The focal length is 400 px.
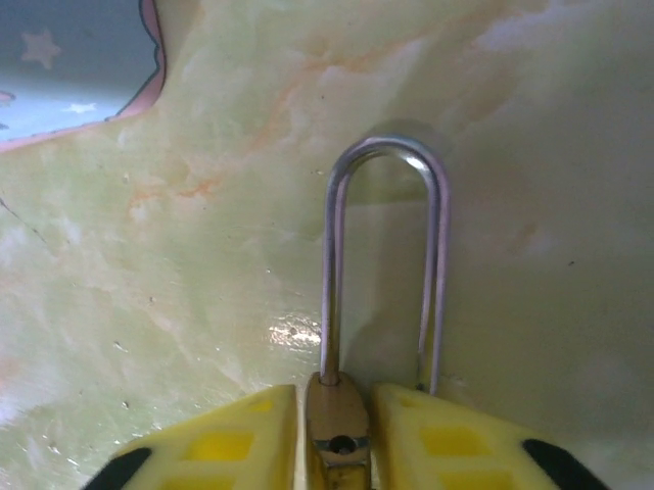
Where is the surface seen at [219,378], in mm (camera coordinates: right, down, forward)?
(-31, 38, 113)

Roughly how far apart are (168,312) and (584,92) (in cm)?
11.2

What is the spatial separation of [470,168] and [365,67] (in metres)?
0.03

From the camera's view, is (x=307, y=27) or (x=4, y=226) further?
(x=4, y=226)

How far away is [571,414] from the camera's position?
76 mm

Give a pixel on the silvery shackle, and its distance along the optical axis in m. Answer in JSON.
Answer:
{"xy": [329, 265], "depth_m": 0.089}

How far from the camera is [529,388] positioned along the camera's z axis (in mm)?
78

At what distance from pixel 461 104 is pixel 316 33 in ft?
0.11

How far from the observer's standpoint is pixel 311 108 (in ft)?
0.27

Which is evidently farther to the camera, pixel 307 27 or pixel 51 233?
pixel 51 233

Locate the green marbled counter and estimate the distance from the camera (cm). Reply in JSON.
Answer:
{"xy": [204, 255], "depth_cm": 10.5}

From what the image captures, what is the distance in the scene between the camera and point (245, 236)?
0.321 feet

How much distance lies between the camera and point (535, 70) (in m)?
0.07

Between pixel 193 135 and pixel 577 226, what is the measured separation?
8.5 cm

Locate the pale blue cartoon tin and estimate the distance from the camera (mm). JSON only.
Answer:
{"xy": [61, 61], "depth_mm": 77}

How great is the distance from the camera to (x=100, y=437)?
14.5 cm

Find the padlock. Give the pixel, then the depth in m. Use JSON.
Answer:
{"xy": [337, 424], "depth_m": 0.082}

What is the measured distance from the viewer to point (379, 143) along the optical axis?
3.09 inches

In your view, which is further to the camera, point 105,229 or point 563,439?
point 105,229

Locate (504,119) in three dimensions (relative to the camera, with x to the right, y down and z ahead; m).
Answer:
(0.031, -0.022, 0.070)

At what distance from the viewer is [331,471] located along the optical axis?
0.08m
